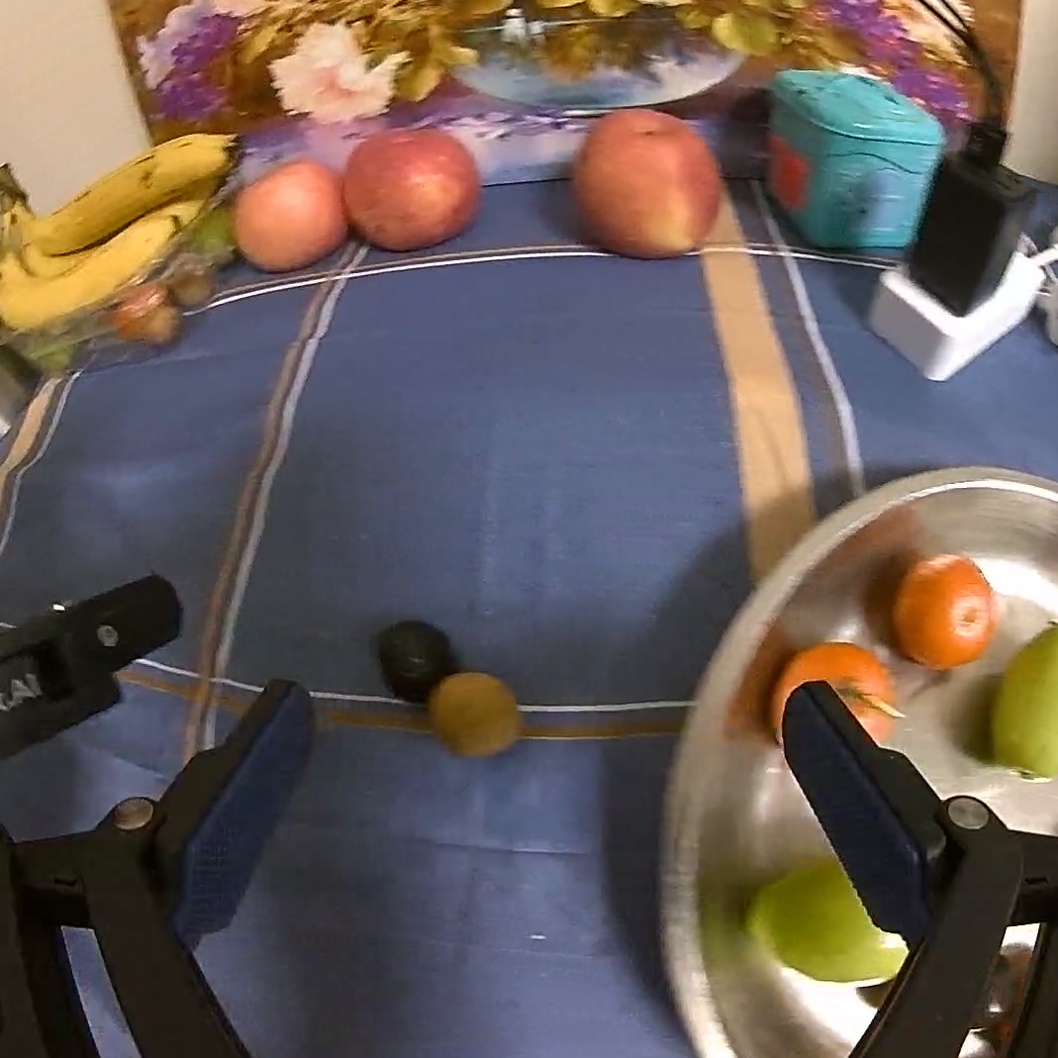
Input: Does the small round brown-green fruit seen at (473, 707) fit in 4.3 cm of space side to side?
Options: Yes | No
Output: Yes
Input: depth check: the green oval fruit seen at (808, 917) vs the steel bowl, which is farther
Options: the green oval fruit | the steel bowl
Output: the steel bowl
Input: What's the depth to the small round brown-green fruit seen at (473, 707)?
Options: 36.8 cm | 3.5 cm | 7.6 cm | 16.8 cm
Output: 16.8 cm
